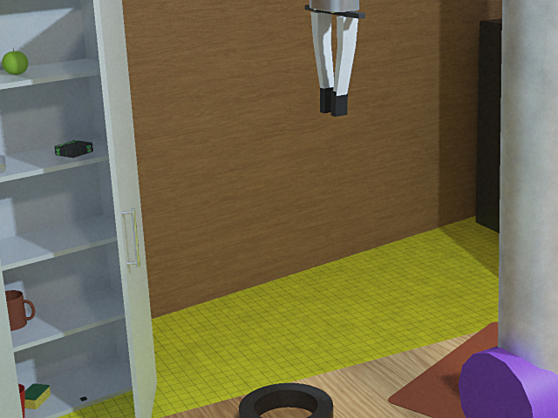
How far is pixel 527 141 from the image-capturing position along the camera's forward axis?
2.765ft

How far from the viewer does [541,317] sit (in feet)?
2.897

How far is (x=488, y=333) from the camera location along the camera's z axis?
1.350 meters

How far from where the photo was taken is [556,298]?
87.7cm

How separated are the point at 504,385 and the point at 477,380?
0.040 meters

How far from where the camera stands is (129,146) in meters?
2.762

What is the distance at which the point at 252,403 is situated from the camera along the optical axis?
1145 mm

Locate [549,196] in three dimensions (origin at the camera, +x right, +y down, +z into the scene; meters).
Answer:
(0.241, -0.011, 0.849)

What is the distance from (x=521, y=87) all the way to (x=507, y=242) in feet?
0.482

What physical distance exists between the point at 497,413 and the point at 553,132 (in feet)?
0.916

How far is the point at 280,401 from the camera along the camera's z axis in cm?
117.7

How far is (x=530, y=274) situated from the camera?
87.6cm

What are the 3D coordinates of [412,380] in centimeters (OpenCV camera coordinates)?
(17.2, 22.0, 123.0)

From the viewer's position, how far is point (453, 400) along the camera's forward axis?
1176 mm

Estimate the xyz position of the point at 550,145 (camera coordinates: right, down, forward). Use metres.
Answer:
(0.238, -0.055, 0.836)
